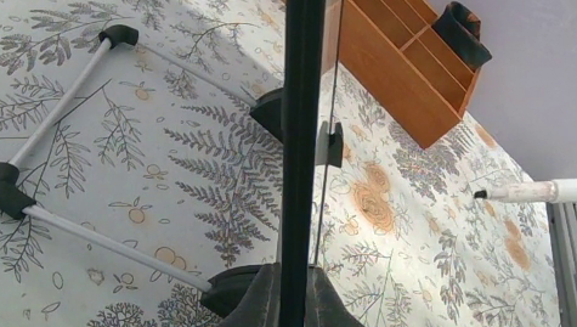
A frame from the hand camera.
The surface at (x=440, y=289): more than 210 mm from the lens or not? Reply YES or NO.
YES
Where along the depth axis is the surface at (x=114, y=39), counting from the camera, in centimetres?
The surface at (x=114, y=39) sits about 33.5 cm away.
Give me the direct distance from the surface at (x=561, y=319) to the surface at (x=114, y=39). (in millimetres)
Straight line: 483 mm.
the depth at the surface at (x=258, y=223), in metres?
0.315 m from the camera.
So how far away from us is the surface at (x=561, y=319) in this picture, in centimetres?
I'd estimate 50.8 cm.
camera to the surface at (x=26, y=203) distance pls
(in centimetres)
It's 22.4 cm away.
